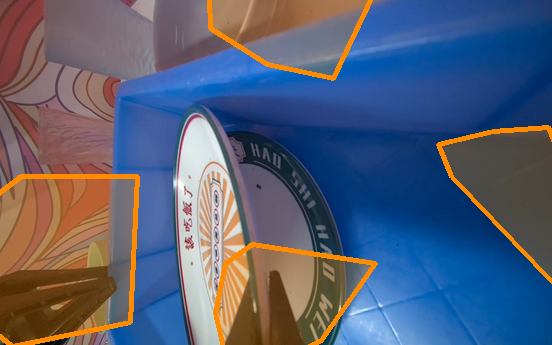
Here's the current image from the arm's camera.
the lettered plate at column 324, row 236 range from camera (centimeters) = 13
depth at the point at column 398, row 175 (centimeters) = 12
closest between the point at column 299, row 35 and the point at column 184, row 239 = point at column 299, row 35
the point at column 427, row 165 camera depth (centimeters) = 11
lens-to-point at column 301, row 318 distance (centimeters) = 15
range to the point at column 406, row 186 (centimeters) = 12
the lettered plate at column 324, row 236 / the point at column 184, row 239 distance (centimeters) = 16
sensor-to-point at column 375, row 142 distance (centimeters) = 13
